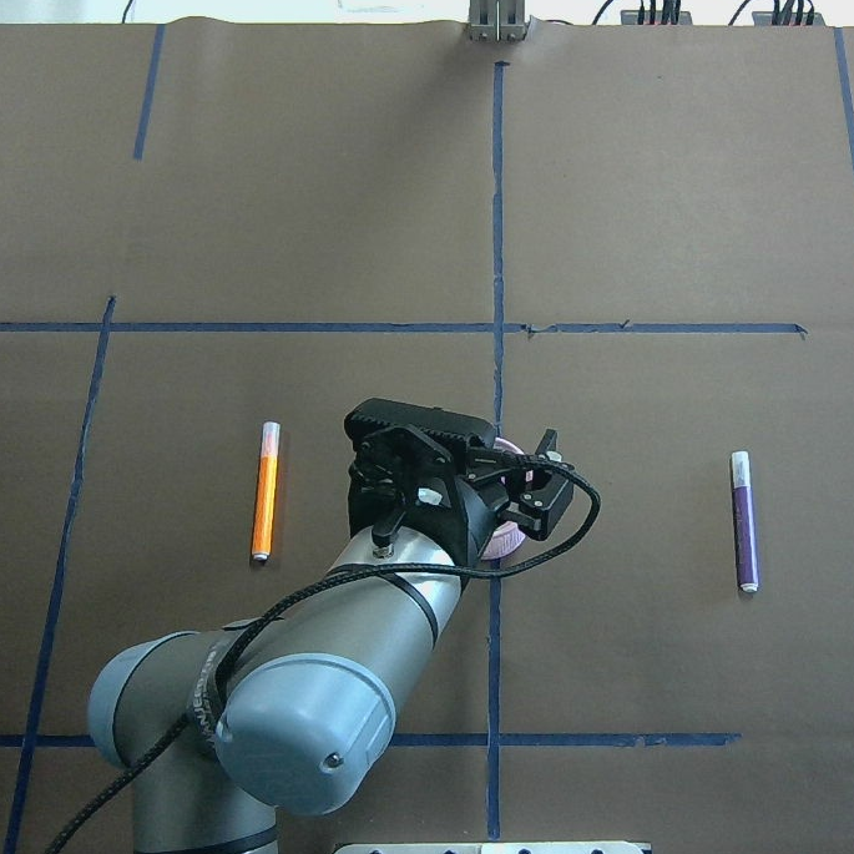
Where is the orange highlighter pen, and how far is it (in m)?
(262, 540), 0.809 m
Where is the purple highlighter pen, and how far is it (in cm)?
(741, 468), 84.1 cm
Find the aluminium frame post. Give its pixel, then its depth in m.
(496, 11), 0.992 m
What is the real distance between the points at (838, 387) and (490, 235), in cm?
39.5
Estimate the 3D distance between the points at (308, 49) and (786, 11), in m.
0.605
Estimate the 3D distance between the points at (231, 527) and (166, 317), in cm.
24.0
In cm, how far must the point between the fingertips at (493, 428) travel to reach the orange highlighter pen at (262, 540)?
27.6
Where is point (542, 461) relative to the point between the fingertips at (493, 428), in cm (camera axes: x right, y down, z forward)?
3.7, 2.4, -5.5
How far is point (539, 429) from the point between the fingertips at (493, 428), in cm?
18.8
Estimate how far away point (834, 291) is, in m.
0.918
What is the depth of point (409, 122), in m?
0.988
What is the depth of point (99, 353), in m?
0.886
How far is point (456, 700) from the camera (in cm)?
76.5
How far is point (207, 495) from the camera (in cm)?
82.9
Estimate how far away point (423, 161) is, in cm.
97.1
